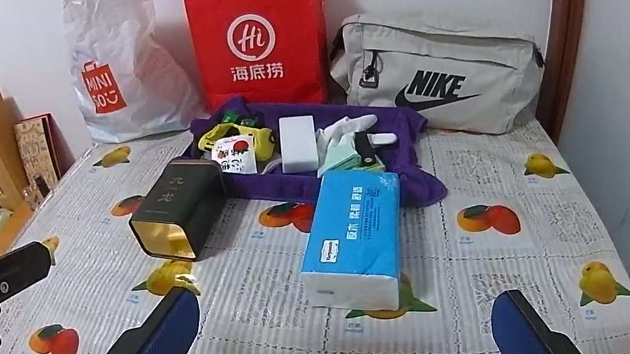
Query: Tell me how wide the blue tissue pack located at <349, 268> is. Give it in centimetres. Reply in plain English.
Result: About 8.6 cm across.
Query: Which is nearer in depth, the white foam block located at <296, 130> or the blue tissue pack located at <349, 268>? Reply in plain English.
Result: The blue tissue pack, it seems.
